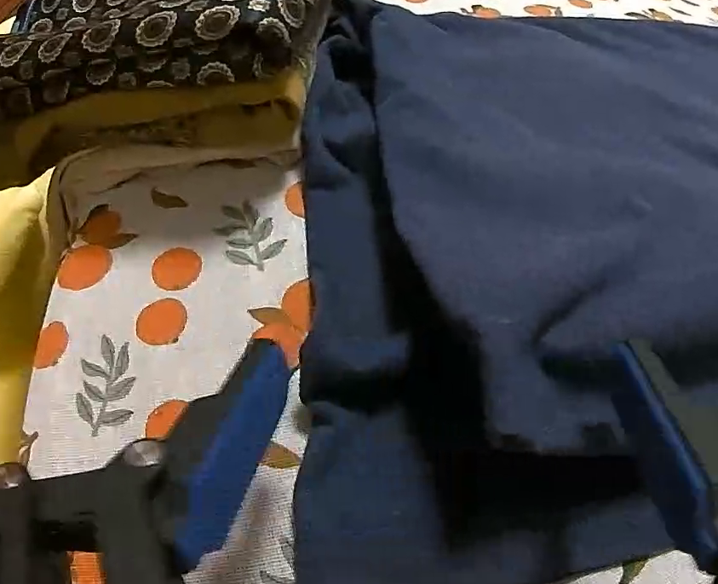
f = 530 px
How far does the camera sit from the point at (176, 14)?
15.5cm

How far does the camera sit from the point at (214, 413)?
9.3cm

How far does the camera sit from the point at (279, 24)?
16.2cm

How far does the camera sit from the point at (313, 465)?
14.1cm

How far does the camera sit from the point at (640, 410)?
8.9cm

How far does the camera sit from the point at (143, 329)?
17.6cm

